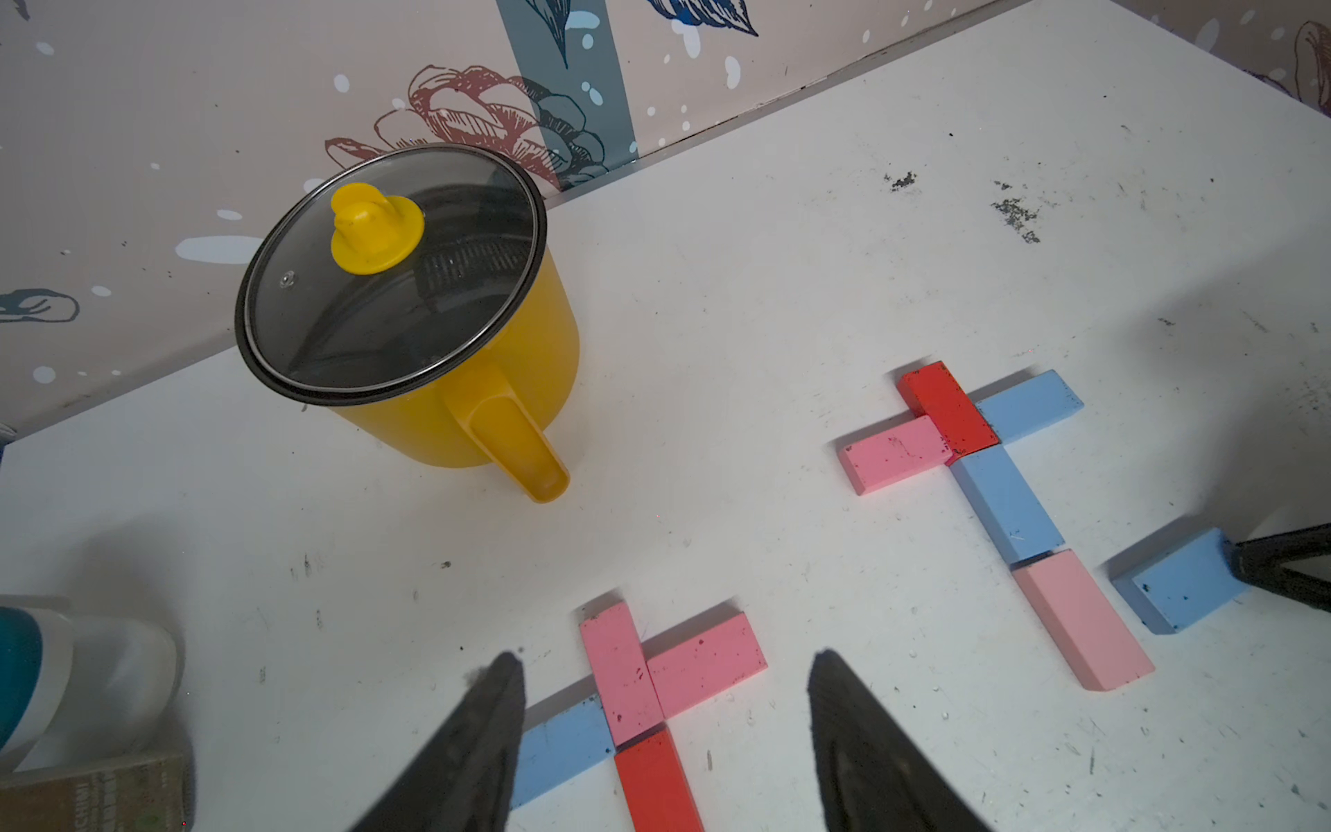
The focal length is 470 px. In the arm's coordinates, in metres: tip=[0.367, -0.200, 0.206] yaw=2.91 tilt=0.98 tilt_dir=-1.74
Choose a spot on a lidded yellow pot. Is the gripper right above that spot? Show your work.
Lidded yellow pot: at (446, 376)
Spot straight below the gripper: (693, 680)
Error right in the image ≈ -0.109 m
Error up in the image ≈ 0.117 m
Image right, in the arm's axes = (cos(yaw), sin(yaw)) = (cos(2.91), sin(2.91)) = (-0.973, 0.230)
Image up, in the arm's axes = (-sin(yaw), cos(yaw)) = (-0.230, -0.973)
Move = error right × image right + error up × image up = -0.109 × (-0.973, 0.230) + 0.117 × (-0.230, -0.973) = (0.079, -0.139) m
Goal = tip + move = (0.367, -0.200) + (0.079, -0.139) = (0.446, -0.339) m
Length of the move = √(0.079² + (-0.139)²) = 0.160 m
Lined up (within 0.02 m)? 0.160 ≥ 0.02, so no
